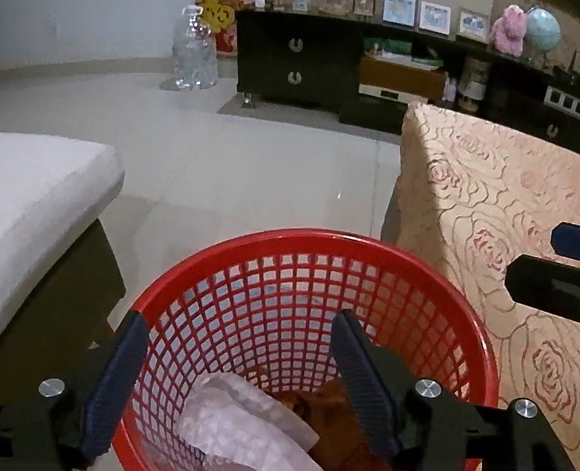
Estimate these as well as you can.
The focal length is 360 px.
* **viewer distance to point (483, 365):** 166 mm
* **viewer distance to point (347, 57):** 1280 mm
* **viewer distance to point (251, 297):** 269 mm
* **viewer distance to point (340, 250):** 257 mm
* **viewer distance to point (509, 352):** 254 mm
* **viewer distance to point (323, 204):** 1039 mm
